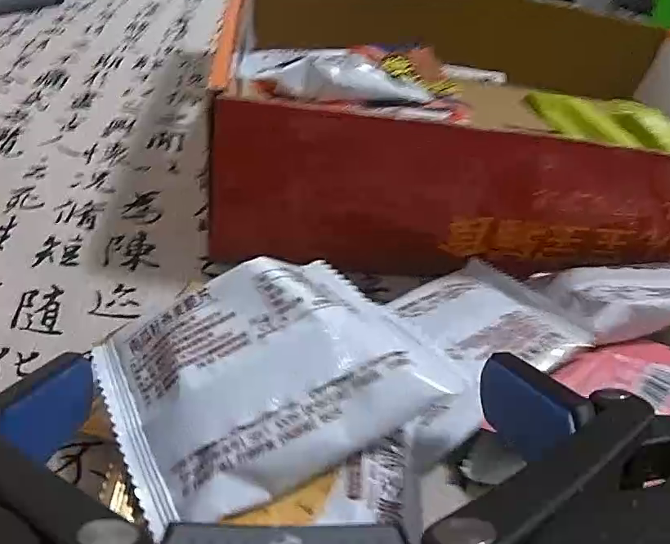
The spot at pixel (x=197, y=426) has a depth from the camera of 13.6 cm.
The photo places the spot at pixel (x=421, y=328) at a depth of 19.9 cm.
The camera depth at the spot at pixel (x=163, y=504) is 12.9 cm.
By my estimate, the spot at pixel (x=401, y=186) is 21.1 cm from the camera.
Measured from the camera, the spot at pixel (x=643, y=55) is 41.2 cm away.
